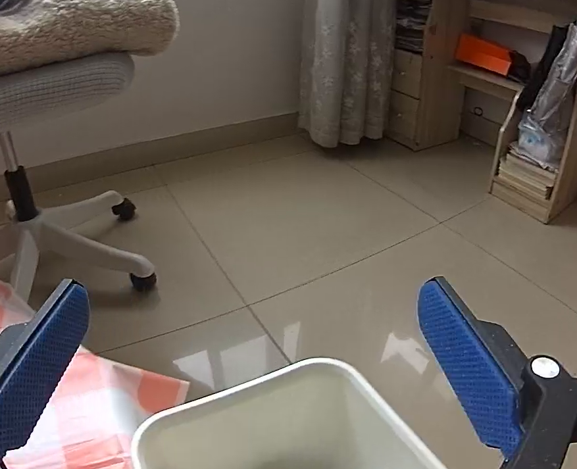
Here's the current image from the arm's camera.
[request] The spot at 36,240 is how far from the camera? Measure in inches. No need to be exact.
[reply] about 30 in
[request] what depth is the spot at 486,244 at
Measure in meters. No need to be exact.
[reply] about 1.00 m
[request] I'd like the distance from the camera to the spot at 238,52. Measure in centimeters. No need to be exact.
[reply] about 131 cm
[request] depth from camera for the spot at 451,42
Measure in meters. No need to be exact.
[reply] about 1.30 m
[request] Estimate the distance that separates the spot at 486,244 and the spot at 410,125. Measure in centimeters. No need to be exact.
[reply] about 62 cm
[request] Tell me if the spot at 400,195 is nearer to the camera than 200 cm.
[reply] yes
